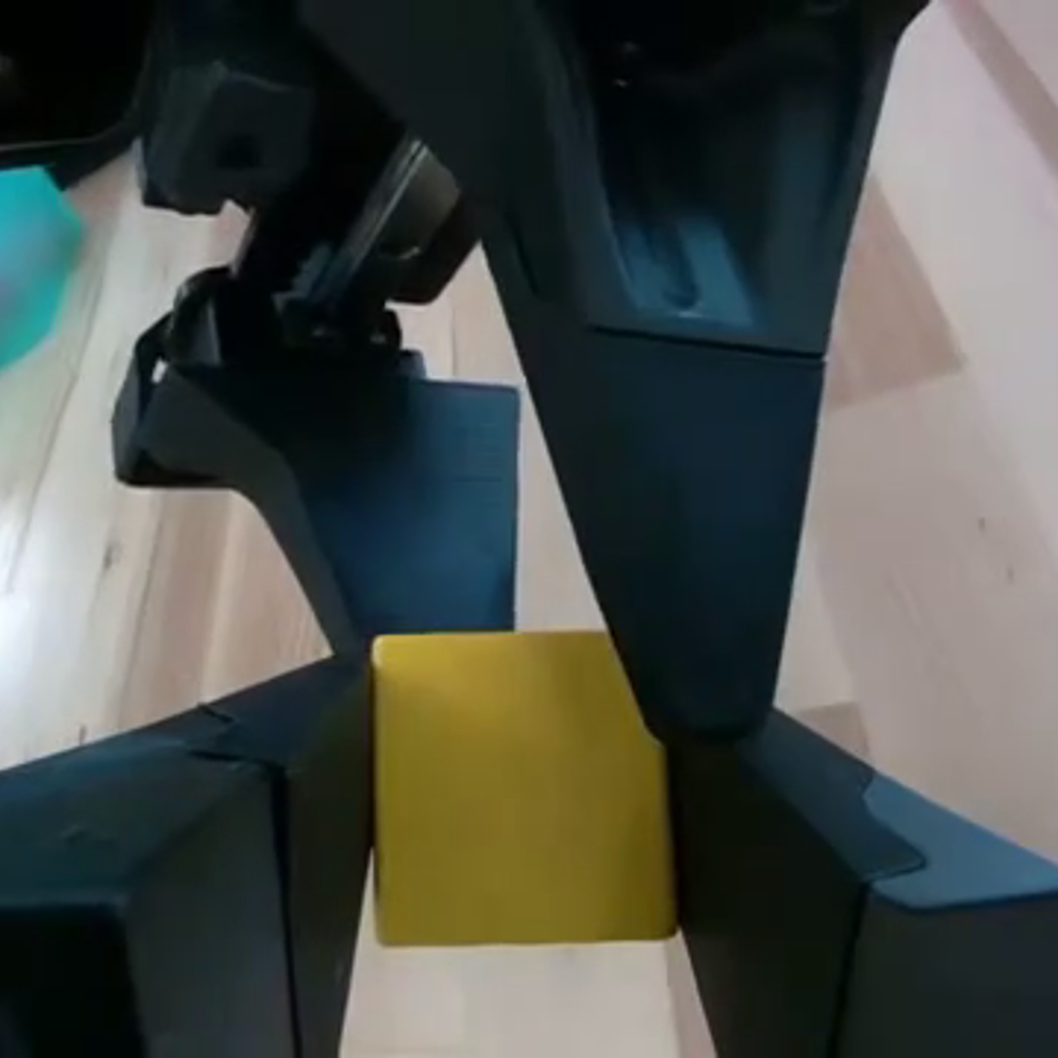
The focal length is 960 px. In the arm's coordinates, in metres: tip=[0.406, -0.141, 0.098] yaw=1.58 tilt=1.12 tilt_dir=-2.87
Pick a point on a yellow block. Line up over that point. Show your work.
Yellow block: at (518, 792)
Spot straight below the gripper: (505, 704)
Gap right in the image ≈ 0.003 m
Gap up in the image ≈ -0.014 m
Image right, in the arm's axes = (cos(yaw), sin(yaw)) = (cos(1.58), sin(1.58)) = (-0.009, 1.000)
Image up, in the arm's axes = (-sin(yaw), cos(yaw)) = (-1.000, -0.009)
Move = gap right * image right + gap up * image up = 0.003 * (-0.009, 1.000) + (-0.014) * (-1.000, -0.009) = (0.014, 0.003) m
Goal = tip + move = (0.406, -0.141) + (0.014, 0.003) = (0.420, -0.138) m
Distance to move = sqrt(0.014^2 + 0.003^2) = 0.014 m
Lined up already (within 0.02 m)? 0.014 < 0.02, so yes
